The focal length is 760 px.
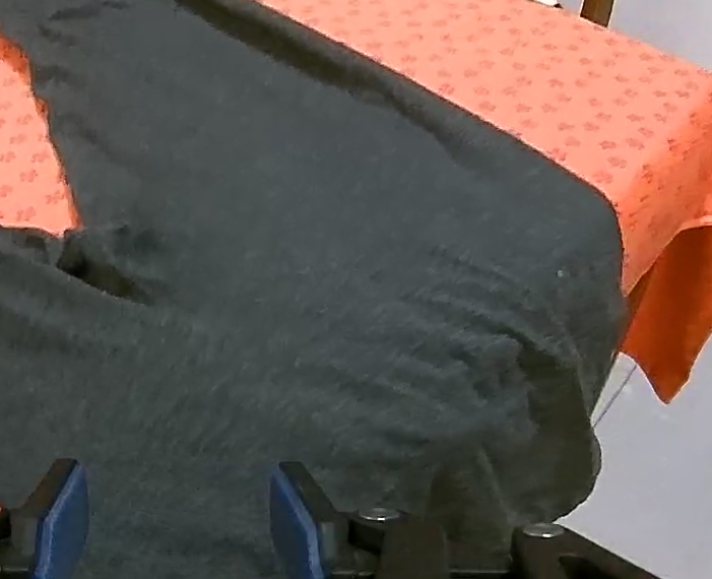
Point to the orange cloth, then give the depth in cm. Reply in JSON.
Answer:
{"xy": [402, 21], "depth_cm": 52.6}

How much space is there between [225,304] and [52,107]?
0.209 meters

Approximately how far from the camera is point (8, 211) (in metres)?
0.357

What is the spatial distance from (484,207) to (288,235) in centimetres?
9.7

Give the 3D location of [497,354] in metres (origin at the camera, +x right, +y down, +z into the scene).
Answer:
(0.057, 0.025, 0.301)

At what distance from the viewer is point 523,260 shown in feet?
1.108

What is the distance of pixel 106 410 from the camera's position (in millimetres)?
261

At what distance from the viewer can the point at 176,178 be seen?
36.6 centimetres

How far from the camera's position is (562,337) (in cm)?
32.2

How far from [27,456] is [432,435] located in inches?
5.74

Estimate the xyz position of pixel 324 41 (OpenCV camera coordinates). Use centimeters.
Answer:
(-1.5, -15.2, 45.1)

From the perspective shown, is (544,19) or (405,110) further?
(544,19)

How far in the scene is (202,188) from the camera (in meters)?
0.359

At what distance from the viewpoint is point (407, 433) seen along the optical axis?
270 mm

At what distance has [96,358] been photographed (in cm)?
27.7

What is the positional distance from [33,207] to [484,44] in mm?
320

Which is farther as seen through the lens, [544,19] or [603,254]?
[544,19]

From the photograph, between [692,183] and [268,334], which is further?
[692,183]
